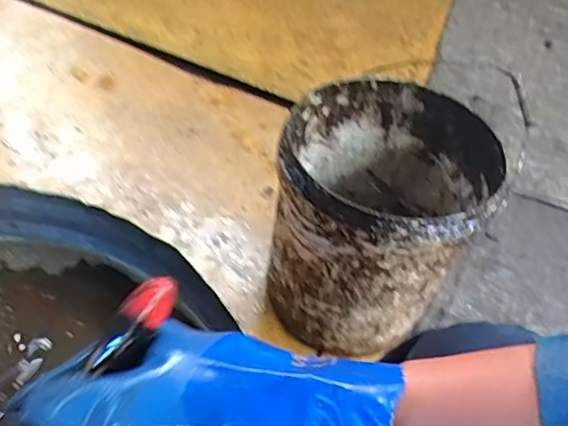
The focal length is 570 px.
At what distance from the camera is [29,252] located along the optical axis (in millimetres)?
593

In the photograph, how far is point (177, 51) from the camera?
127.8 centimetres

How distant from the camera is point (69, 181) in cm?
104.0

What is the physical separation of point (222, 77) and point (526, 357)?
3.133 feet

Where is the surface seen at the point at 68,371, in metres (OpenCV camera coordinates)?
(-0.128, 0.095, 0.343)

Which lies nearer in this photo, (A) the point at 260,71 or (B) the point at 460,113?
(B) the point at 460,113

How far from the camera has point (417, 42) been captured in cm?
125.4

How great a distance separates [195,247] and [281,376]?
0.679 meters

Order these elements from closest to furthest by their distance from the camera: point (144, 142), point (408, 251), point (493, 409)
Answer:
point (493, 409) < point (408, 251) < point (144, 142)

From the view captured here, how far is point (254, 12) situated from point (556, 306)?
0.918 m

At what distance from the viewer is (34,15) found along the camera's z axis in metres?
1.337

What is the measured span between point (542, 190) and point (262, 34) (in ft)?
2.288

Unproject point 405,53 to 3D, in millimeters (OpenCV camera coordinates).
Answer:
(271, -354, 1268)

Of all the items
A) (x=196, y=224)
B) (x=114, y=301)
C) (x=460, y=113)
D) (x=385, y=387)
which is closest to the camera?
(x=385, y=387)

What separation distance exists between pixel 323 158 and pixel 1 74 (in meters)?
0.768

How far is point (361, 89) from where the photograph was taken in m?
0.811

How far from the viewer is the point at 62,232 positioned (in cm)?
58.0

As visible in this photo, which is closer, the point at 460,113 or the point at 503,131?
the point at 460,113

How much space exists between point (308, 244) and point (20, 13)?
1015 mm

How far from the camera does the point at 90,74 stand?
1.241 metres

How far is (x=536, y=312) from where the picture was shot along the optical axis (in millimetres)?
944

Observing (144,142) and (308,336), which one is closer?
(308,336)

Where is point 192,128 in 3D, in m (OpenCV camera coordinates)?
(-0.181, -0.167, 1.131)
